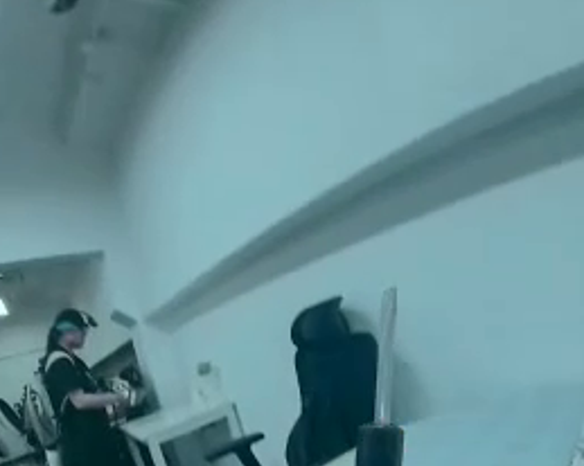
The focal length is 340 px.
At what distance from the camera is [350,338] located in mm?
1092

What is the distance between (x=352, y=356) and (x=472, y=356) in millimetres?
396

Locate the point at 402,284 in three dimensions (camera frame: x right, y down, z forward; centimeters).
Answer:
(35.8, 16.1, 107.3)

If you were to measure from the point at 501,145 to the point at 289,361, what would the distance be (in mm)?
1252

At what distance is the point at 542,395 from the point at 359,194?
34.14 inches

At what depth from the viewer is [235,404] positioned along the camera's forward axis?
199.8 centimetres

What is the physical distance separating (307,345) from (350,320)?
0.197 meters

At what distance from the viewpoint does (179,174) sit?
6.616 ft

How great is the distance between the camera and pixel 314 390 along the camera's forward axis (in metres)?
1.152

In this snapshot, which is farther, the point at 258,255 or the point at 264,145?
the point at 258,255

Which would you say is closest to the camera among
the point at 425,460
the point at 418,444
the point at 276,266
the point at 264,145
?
the point at 425,460

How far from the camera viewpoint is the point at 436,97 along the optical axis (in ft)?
2.756

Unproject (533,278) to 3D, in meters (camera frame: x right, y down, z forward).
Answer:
(0.623, 0.087, 0.748)

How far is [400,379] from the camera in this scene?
3.490ft

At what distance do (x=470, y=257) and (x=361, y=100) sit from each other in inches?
22.28

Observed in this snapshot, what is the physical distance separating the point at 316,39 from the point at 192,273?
1.297 m

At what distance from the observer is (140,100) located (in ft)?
8.439

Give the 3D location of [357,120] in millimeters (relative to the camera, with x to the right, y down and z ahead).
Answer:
(183, -342, 1040)

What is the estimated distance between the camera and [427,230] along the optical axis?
100.8 centimetres

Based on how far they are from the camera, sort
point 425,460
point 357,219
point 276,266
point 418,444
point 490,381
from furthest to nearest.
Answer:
point 276,266, point 357,219, point 490,381, point 418,444, point 425,460

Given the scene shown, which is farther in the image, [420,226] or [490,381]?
[420,226]

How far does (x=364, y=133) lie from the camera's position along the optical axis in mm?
1020

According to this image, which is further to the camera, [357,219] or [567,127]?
[357,219]
